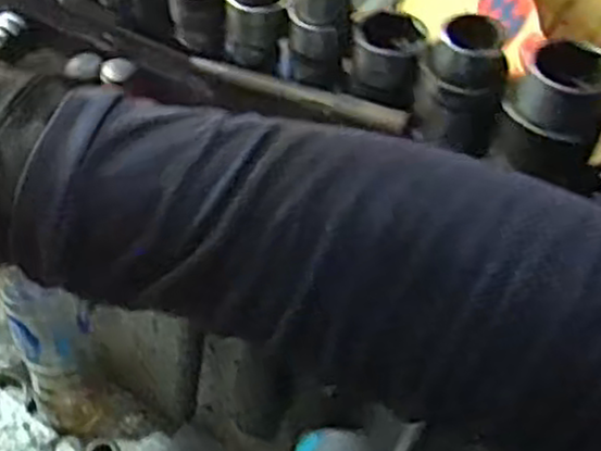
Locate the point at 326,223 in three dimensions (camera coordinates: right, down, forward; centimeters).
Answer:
(0.6, -0.1, 22.9)

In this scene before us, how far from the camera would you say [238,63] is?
391 mm

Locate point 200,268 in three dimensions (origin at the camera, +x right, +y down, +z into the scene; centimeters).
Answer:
(-3.0, 1.2, 24.1)

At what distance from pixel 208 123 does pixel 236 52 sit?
0.490 feet

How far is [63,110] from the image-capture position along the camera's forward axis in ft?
0.79

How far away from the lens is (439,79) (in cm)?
34.2

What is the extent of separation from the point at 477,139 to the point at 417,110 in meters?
0.03

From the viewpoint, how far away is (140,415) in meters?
0.72

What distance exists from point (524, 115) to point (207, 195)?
0.14 meters

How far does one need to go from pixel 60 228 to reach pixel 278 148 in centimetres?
7.0

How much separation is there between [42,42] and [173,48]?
115 mm

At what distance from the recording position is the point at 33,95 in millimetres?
247

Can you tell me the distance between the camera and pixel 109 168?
0.23m

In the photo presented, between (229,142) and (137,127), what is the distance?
0.095ft

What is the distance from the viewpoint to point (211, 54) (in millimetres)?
394

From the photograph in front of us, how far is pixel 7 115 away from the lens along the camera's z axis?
0.24 meters

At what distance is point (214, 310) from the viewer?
0.25 metres

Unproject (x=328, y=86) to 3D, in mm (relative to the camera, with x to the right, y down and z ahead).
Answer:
(13, -65, 380)
